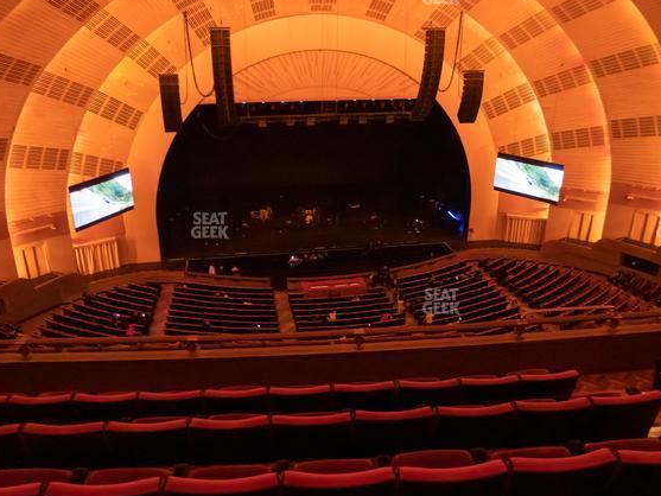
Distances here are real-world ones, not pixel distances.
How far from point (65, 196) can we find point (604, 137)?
17.3 meters

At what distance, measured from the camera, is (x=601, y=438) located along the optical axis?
4.35m

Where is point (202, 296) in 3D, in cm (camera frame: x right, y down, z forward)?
(-373, 140, 1473)

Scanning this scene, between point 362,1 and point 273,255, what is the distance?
29.3 feet

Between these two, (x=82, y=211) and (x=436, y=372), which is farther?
(x=82, y=211)

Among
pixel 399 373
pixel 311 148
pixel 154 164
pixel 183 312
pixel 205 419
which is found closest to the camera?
pixel 205 419

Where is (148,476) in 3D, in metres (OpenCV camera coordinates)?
(-1.29, 1.62, 3.58)

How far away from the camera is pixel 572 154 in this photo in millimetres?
17597

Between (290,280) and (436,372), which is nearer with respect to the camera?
(436,372)

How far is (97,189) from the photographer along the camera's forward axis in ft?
49.9

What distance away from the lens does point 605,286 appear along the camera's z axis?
46.3 feet

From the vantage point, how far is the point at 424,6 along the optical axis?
52.6 feet

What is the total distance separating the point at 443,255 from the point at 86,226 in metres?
12.3

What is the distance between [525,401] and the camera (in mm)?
4310

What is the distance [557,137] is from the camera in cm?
1769

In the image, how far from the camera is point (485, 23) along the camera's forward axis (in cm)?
1594

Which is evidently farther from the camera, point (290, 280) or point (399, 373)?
point (290, 280)

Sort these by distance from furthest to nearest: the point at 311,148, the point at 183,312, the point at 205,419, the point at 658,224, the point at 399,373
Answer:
the point at 311,148, the point at 658,224, the point at 183,312, the point at 399,373, the point at 205,419

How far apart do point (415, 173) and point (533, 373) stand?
58.1 ft

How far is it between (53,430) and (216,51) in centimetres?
816

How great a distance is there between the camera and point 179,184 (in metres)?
20.3

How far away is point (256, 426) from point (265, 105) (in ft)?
49.2

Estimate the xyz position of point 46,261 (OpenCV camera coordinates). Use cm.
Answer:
(-864, 42, 1539)
